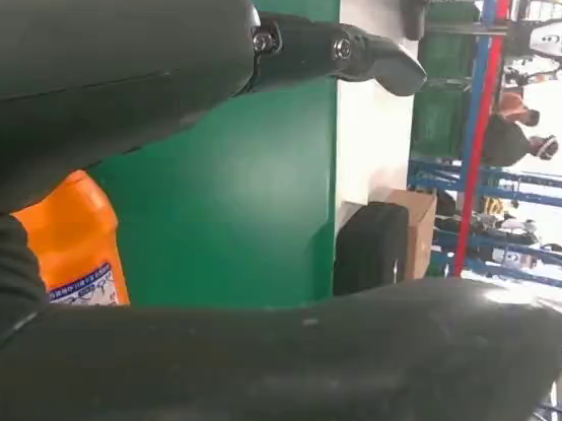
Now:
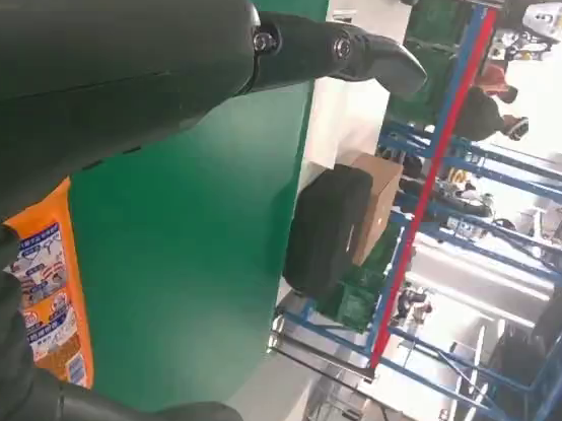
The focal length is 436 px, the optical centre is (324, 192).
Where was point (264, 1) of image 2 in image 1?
hidden
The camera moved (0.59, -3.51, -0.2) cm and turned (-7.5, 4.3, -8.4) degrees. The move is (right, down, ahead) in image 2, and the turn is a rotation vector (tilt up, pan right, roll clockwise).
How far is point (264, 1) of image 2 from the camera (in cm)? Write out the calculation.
Match in image 1: hidden, so can't triangulate
Depth by eye ≈ 51.0 cm
